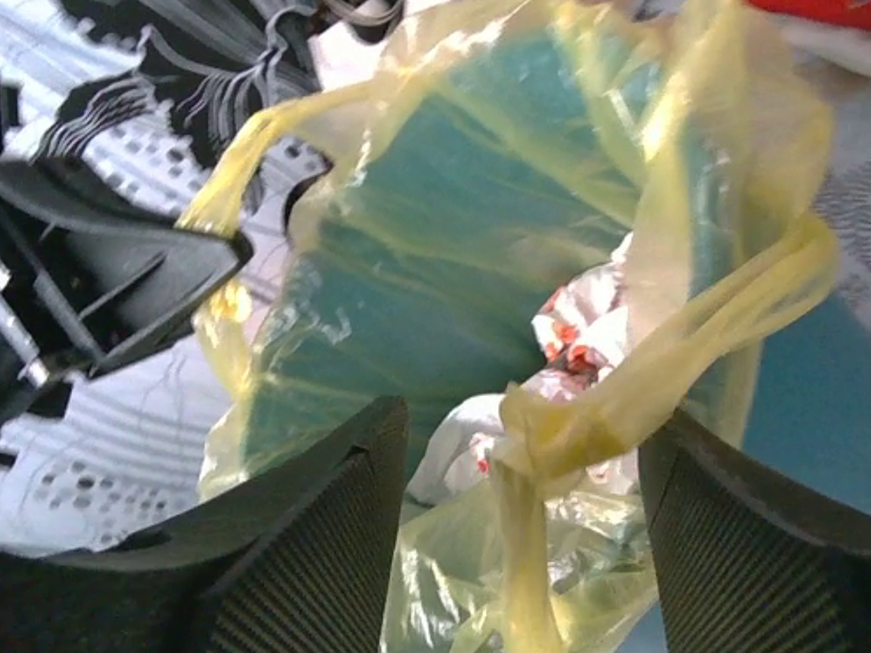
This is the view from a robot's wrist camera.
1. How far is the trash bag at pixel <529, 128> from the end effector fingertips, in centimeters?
15.2
